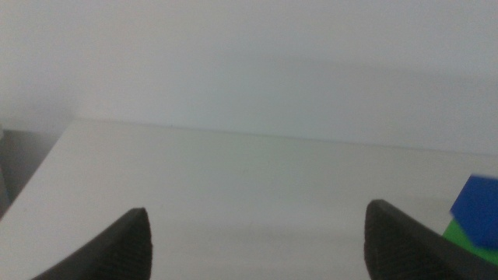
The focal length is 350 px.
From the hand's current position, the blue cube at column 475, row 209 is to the right.
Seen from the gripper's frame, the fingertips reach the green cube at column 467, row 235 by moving 19.6 cm right, 12.4 cm down and 17.0 cm forward.
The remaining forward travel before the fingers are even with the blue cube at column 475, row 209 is 18.2 cm.
